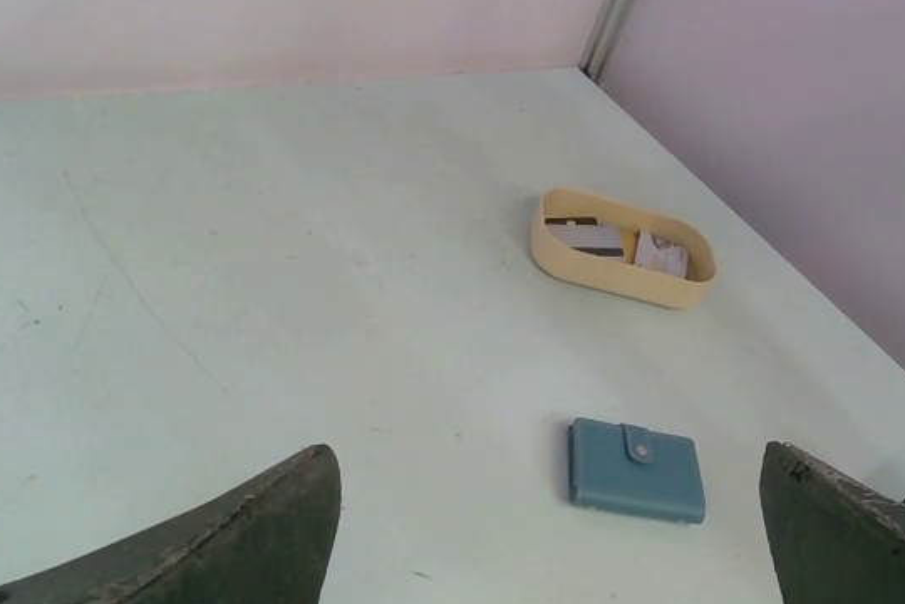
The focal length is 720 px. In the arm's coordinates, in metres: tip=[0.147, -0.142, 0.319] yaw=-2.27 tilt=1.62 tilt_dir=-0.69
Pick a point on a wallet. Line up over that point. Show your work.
Wallet: at (634, 470)
Where the gripper would land: below the image
Gap right in the image ≈ 0.170 m
Gap up in the image ≈ 0.227 m
Image right, in the arm's axes = (cos(yaw), sin(yaw)) = (cos(-2.27), sin(-2.27)) = (-0.644, -0.765)
Image up, in the arm's axes = (-sin(yaw), cos(yaw)) = (0.765, -0.644)
Move = gap right × image right + gap up × image up = 0.170 × (-0.644, -0.765) + 0.227 × (0.765, -0.644) = (0.064, -0.276) m
Target = tip + move = (0.147, -0.142) + (0.064, -0.276) = (0.211, -0.418) m
Distance to move = √(0.064² + (-0.276)²) = 0.283 m
Lined up already (within 0.02 m)? 0.283 ≥ 0.02, so no
